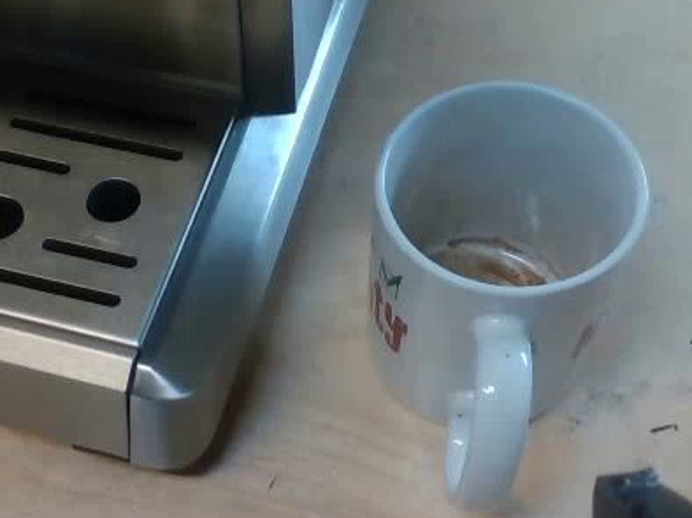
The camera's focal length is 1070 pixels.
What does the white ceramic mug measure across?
77 mm.

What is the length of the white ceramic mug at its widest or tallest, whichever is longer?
118 mm.

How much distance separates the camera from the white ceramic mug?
372 mm.

